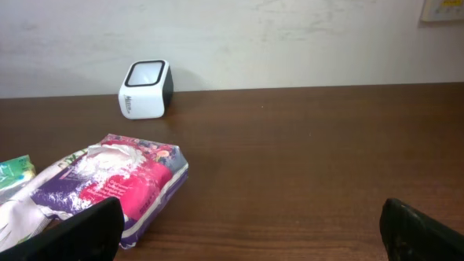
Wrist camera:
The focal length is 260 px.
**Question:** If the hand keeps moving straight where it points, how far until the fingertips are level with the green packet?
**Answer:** It's 193 millimeters.

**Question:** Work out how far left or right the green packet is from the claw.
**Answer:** Best guess: 298 millimeters to the left.

